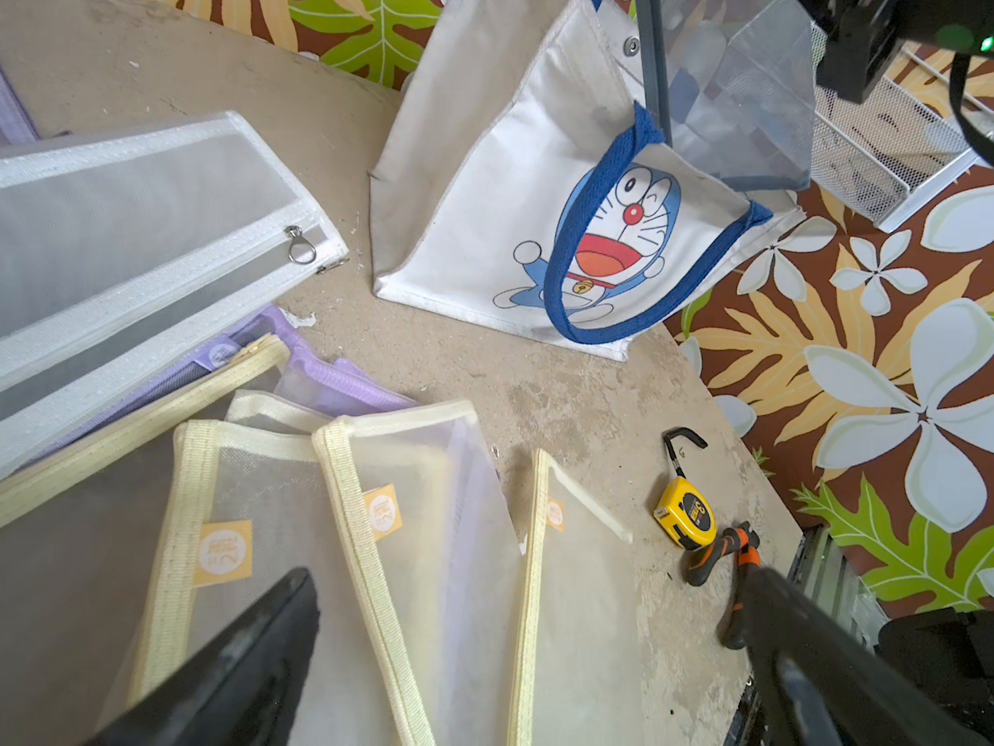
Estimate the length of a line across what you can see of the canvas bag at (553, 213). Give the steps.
Physical size ≈ 28.4 cm
Edge pixels: (421, 62), (651, 325)
Size in pixels = sqrt((651 - 421)^2 + (325 - 62)^2) = 349 px
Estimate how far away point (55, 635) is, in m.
0.162
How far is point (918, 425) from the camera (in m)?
0.560
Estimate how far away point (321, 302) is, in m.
0.317
